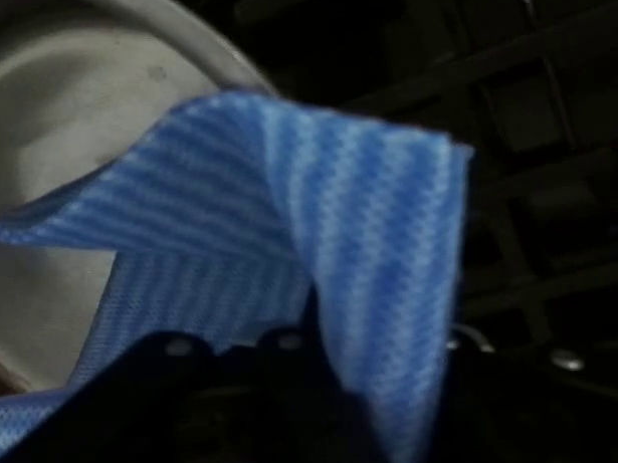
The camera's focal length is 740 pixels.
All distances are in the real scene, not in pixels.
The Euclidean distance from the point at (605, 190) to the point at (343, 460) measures 0.24 m.
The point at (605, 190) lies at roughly 0.30 m from the camera.
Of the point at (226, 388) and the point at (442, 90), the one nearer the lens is the point at (226, 388).
